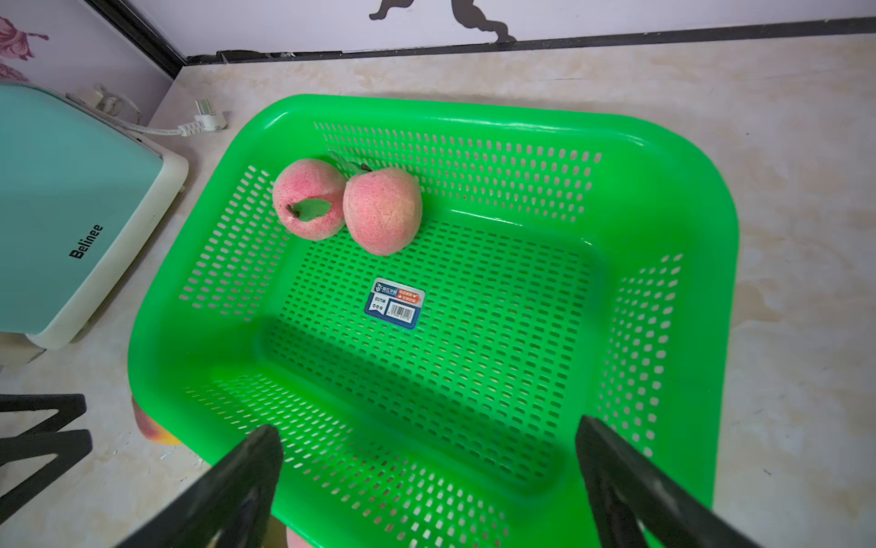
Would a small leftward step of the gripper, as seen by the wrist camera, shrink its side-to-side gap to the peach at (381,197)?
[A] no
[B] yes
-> [B] yes
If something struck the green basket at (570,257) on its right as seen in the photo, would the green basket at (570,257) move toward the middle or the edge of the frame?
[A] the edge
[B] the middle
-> [B] the middle
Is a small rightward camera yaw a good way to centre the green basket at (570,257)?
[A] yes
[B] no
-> [A] yes
